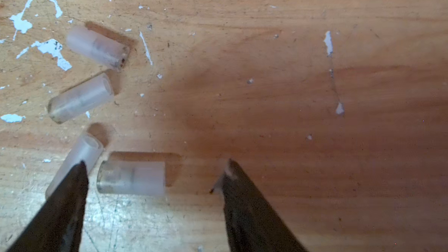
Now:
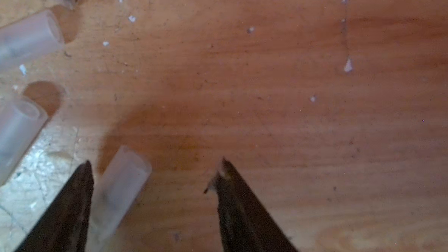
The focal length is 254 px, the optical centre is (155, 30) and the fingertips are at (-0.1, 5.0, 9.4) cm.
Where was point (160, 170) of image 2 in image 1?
[185, 193]
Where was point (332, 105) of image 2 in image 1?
[328, 143]
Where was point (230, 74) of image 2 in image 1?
[236, 117]
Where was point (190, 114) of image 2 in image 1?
[206, 149]
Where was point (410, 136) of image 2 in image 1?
[410, 173]
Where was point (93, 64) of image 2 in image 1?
[133, 110]
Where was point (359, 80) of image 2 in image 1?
[351, 121]
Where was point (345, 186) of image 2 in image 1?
[349, 217]
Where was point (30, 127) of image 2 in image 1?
[93, 155]
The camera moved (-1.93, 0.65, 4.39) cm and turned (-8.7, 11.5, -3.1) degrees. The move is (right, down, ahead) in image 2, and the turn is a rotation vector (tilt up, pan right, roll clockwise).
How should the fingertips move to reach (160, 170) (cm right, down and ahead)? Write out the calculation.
In image 1: (185, 193)
Lens distortion: small
Without the rotation = (185, 193) rotated by (8.7, -11.5, 3.1) degrees = (126, 143)
Shift in x = 126 − 160 = -34 px
Pixels from centre = 126 − 155 = -29 px
Depth = (focal length × move right − pixels from centre × move ahead) / shift = (254 × (-1.93) − (-29) × 4.39) / (-34) = (-490.22 − (-127.31)) / (-34) = -362.91 / (-34) = 10.7 cm
Right of the camera ≈ 0.2 cm
Down from the camera ≈ 5.6 cm
Offset = (right, down, depth) − fingertips = (0.2, 5.6, 10.7) − (-0.1, 5.0, 9.4) = (0.3, 0.6, 1.3) cm
Between the fingers? maybe
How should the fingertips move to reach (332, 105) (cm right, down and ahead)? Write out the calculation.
In image 1: (328, 143)
Lens distortion: small
Without the rotation = (328, 143) rotated by (8.7, -11.5, 3.1) degrees = (251, 97)
Shift in x = 251 − 332 = -81 px
Pixels from centre = 251 − 155 = 96 px
Depth = (focal length × move right − pixels from centre × move ahead) / shift = (254 × (-1.93) − 96 × 4.39) / (-81) = (-490.22 − 421.44) / (-81) = -911.66 / (-81) = 11.3 cm
Right of the camera ≈ 7.9 cm
Down from the camera ≈ 3.1 cm
Offset = (right, down, depth) − fingertips = (7.9, 3.1, 11.3) − (-0.1, 5.0, 9.4) = (8.0, -1.9, 1.9) cm
Between the fingers? no
